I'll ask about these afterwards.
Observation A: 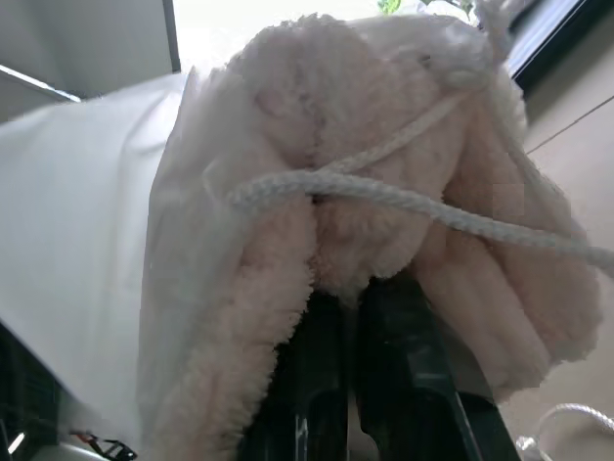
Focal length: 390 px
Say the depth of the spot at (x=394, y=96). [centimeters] 7.1
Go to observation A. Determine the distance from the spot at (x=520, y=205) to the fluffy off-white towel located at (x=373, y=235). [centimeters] 3.2
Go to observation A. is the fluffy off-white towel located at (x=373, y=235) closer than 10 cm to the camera Yes.
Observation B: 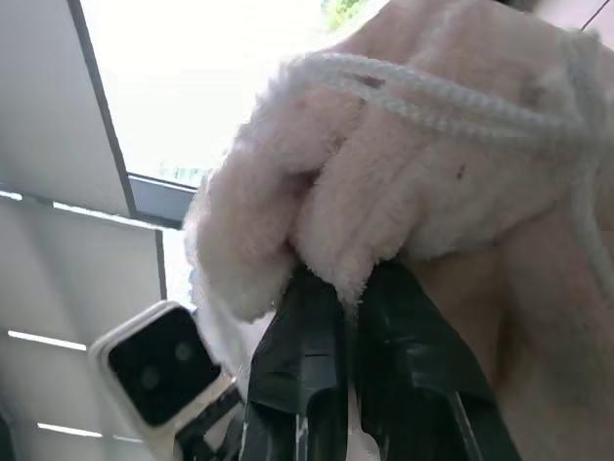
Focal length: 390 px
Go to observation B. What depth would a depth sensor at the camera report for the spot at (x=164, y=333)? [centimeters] 16.7
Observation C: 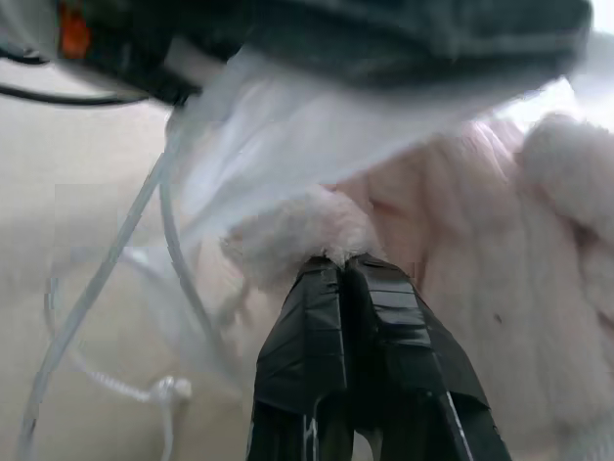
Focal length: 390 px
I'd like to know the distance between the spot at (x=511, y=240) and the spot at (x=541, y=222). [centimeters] 0.8
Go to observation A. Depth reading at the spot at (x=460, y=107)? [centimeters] 7.4
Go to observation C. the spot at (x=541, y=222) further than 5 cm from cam Yes.
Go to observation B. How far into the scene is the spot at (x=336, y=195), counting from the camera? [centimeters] 6.9
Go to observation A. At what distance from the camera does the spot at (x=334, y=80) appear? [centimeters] 7.3
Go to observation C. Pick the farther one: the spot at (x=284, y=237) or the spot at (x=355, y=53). spot at (x=284, y=237)
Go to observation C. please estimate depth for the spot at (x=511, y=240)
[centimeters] 9.2
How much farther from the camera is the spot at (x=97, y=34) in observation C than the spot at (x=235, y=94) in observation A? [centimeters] 2.3
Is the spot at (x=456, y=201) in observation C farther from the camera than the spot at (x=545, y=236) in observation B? Yes.
